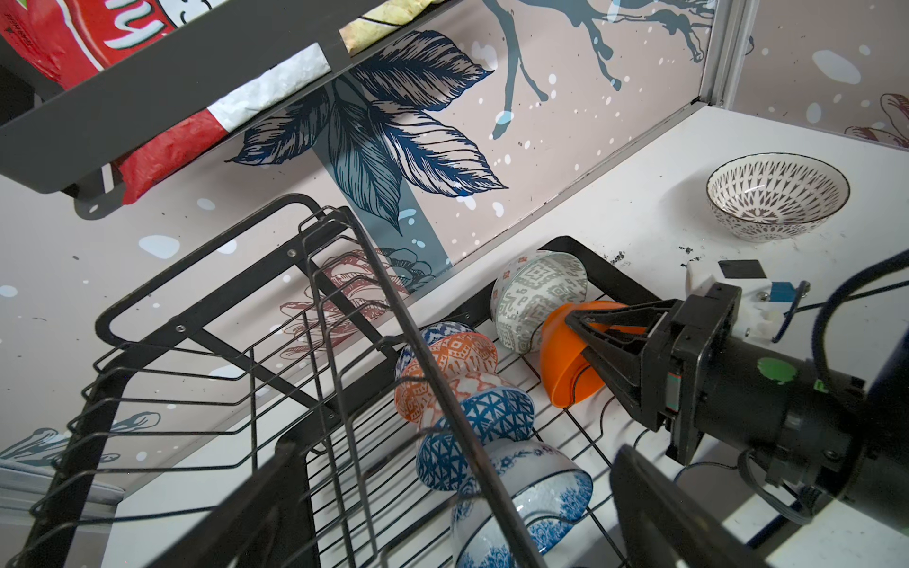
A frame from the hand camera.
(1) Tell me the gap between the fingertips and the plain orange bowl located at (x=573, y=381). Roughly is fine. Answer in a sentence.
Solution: From the end effector fingertips to the plain orange bowl located at (x=573, y=381) it is 22 cm.
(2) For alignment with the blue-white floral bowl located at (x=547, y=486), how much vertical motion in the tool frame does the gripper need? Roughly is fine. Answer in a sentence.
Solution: Viewed through the wrist-mounted camera, the blue-white floral bowl located at (x=547, y=486) is displaced vertically from the gripper's boresight by 13 cm down.
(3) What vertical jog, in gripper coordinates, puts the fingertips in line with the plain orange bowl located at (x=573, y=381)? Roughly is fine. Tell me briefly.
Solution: Move the gripper 12 cm down.
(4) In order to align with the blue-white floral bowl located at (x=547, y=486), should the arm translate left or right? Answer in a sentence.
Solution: With the gripper as reference, the blue-white floral bowl located at (x=547, y=486) sits to the right.
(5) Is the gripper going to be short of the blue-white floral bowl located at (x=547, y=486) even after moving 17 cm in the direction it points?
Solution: No
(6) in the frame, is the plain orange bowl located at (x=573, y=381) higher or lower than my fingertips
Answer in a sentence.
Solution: The plain orange bowl located at (x=573, y=381) is higher in the frame.
